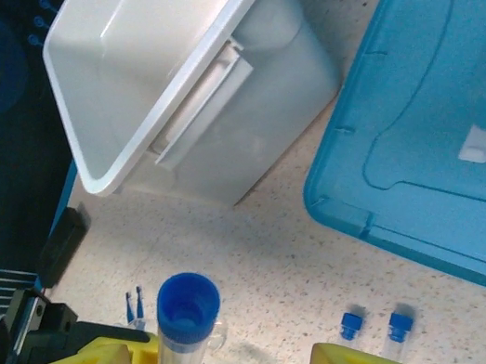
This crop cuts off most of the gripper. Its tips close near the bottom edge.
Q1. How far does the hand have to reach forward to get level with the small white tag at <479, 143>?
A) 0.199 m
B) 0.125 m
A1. A)

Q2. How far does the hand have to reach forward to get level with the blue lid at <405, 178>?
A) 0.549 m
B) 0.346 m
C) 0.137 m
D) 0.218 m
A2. D)

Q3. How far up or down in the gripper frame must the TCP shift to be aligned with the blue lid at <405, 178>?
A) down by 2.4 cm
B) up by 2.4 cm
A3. A)

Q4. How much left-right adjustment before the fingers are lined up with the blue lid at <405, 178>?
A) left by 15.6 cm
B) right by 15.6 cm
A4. B)

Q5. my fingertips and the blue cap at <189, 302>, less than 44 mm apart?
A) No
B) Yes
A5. B)

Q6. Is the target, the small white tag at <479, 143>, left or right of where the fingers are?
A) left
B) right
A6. B)

